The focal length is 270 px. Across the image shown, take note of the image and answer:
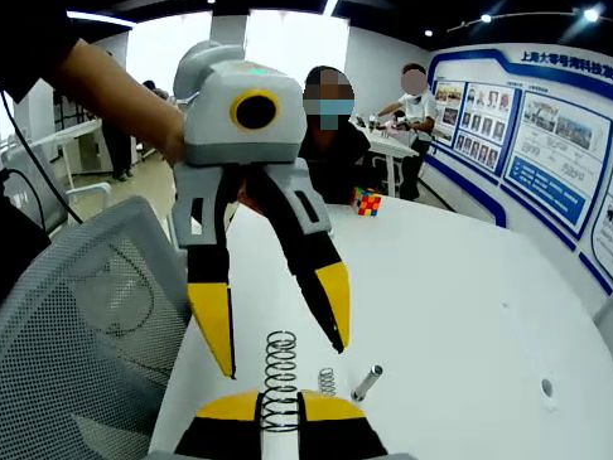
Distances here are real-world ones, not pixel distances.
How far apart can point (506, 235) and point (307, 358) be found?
0.980m

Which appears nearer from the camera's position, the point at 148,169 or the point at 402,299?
the point at 402,299

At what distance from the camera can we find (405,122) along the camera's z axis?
2362 millimetres

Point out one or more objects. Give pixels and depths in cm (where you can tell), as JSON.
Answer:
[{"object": "pin", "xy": [366, 383], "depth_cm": 23.1}, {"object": "smaller coil", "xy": [327, 381], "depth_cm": 26.1}, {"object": "spring", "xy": [280, 383]}, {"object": "mesh chair", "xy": [64, 348]}]

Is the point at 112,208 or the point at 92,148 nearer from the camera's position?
the point at 112,208

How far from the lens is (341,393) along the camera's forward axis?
0.251m

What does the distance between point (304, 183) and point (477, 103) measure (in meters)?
3.703

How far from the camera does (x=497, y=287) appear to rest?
1.635 feet

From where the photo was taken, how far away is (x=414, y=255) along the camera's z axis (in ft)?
1.785

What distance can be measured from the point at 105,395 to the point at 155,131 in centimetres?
27.8

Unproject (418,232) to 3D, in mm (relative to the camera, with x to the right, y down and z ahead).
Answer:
(291, -1, 653)

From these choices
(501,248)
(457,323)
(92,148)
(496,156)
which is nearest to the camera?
(457,323)

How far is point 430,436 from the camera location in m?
0.207

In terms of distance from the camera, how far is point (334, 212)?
0.658 meters

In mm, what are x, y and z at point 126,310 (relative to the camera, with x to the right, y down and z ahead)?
(-206, 87, 245)

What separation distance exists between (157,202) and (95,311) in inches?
95.52

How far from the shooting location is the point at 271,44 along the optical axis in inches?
146.15

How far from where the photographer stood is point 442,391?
0.860ft
